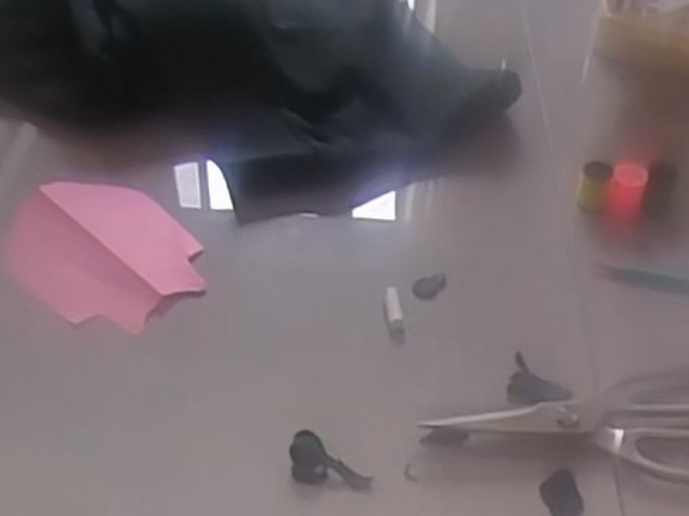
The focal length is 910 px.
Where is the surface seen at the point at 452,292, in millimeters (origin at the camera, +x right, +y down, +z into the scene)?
(70, 22, 586)

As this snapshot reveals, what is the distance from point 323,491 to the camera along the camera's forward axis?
474 mm

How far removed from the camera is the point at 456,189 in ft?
2.16

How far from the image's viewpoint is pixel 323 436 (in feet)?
1.61

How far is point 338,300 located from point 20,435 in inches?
7.90

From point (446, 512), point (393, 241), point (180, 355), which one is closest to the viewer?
point (446, 512)

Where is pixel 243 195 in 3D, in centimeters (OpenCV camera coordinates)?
(-7.1, -4.4, 64.2)

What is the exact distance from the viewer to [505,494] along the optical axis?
1.566 feet

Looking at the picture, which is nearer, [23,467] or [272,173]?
[23,467]

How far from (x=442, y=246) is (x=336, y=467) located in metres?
0.19

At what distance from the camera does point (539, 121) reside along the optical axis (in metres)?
0.71

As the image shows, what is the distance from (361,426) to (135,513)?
126 millimetres

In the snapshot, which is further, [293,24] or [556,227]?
[293,24]

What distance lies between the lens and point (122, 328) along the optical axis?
550 mm

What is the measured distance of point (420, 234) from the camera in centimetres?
61.5

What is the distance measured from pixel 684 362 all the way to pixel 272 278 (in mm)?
257

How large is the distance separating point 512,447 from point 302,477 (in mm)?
115

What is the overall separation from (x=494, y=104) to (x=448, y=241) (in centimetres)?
15.4

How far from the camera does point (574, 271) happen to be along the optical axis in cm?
61.1

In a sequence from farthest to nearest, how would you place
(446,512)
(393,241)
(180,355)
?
(393,241) > (180,355) > (446,512)

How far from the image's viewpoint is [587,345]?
554 mm

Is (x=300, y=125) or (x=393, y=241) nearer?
(x=393, y=241)

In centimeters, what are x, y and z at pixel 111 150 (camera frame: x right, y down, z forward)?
(-17.5, -8.1, 68.2)
